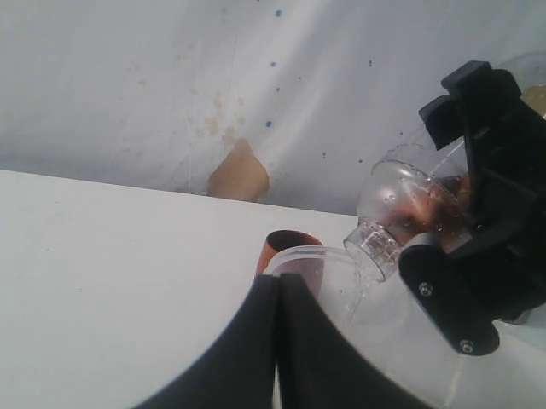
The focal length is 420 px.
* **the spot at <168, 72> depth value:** 26.7 inches.
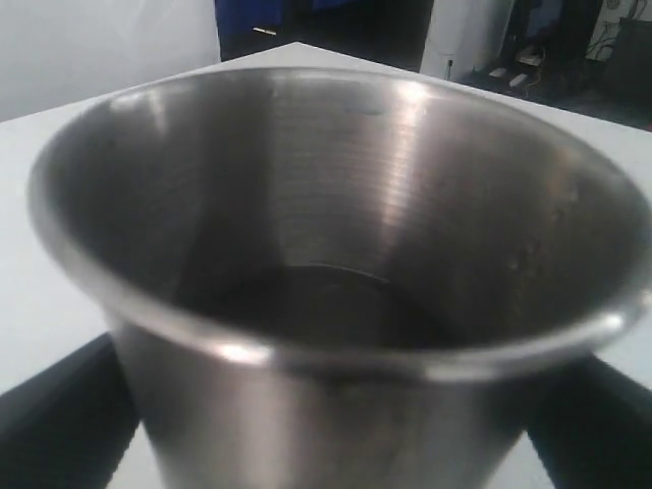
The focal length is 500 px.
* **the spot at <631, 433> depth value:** 3.1 inches.
